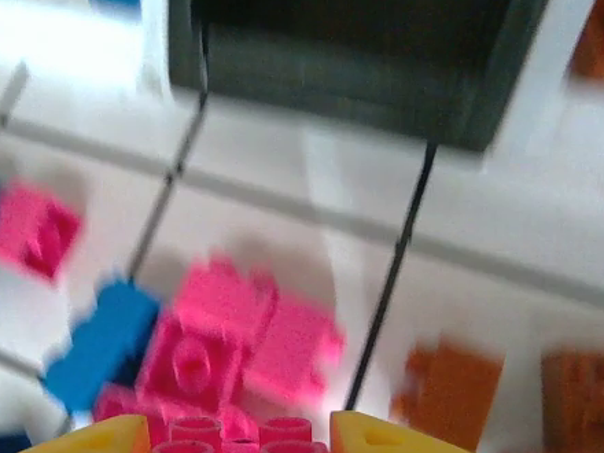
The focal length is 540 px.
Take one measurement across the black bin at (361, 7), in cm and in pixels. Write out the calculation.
Real size: about 12.1 cm
Edge pixels: (169, 32), (536, 32)
Apparent size = 536 - 169 = 367 px
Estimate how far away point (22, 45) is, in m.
0.235
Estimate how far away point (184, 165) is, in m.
0.238
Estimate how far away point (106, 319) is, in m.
0.191
